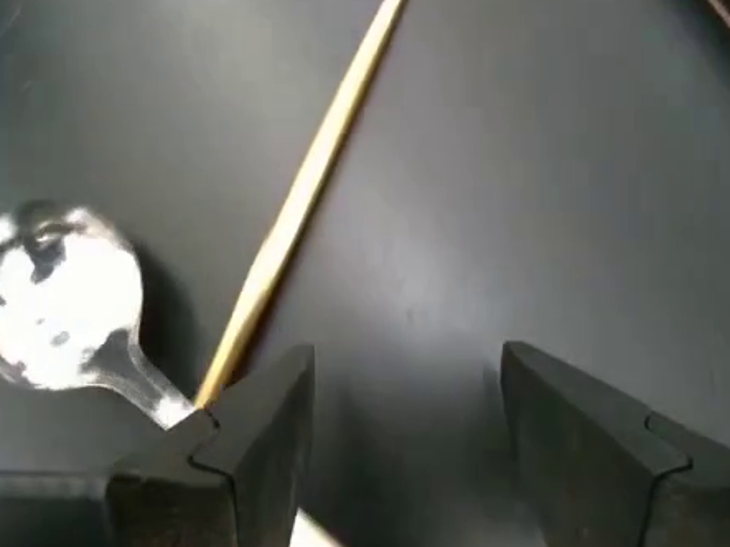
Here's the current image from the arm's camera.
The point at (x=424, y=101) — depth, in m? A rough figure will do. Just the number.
0.16
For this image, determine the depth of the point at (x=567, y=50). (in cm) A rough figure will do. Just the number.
16
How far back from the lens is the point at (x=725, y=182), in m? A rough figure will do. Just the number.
0.14
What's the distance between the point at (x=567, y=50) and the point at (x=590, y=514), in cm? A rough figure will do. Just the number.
13
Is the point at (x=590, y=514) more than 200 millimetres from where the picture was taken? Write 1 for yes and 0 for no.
0
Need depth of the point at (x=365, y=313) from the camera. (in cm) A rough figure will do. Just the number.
14
